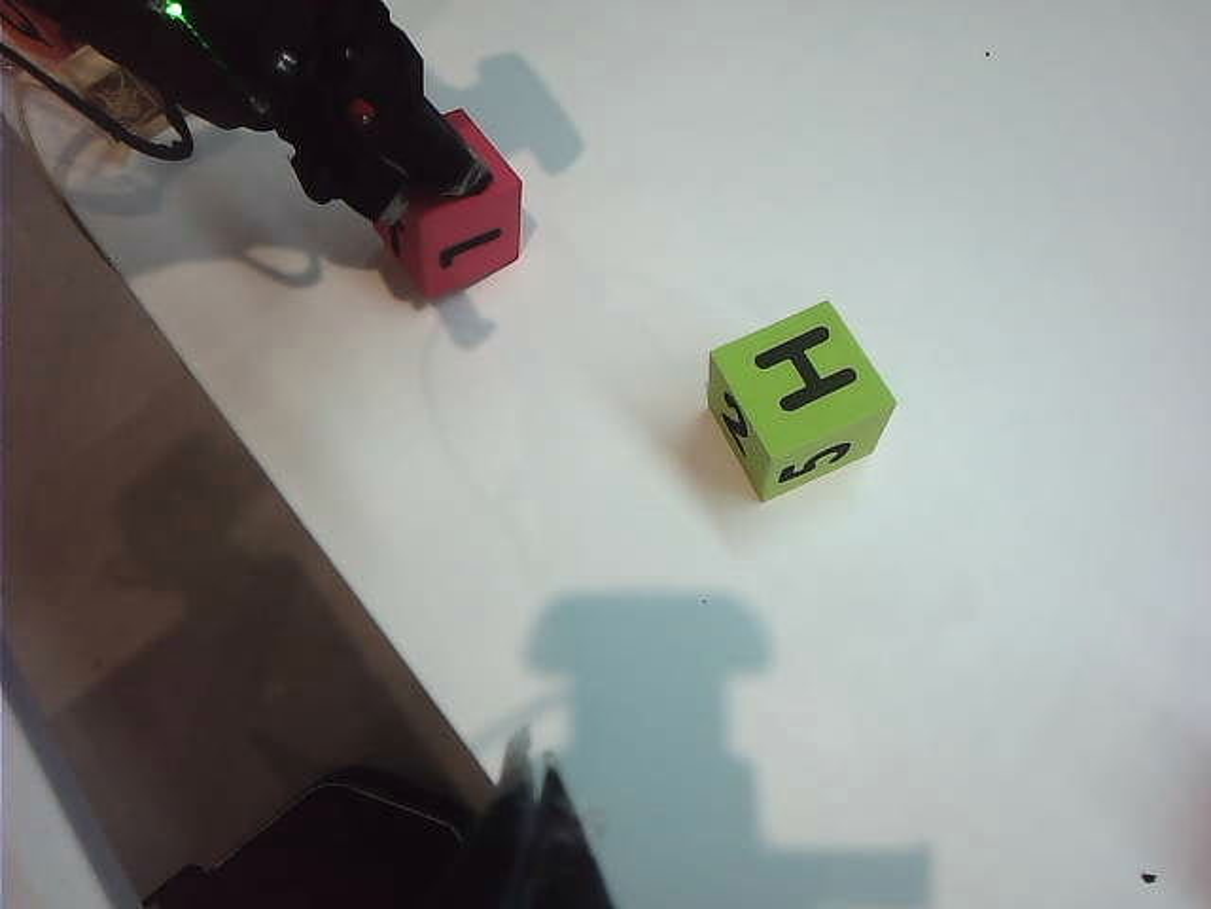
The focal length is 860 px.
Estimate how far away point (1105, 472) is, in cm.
34.8
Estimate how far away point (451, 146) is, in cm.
33.1
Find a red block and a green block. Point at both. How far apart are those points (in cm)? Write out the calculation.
Red block: pixel (451, 241), depth ≈ 37.5 cm
Green block: pixel (801, 406), depth ≈ 31.6 cm
Gap across the image ≈ 15.9 cm
Depth gap = 37.5 - 31.6 = 5.9 cm
Total distance = √(gap across the image² + depth gap²) = √(15.9² + 5.9²) = 17.0 cm
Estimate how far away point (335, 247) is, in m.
0.42
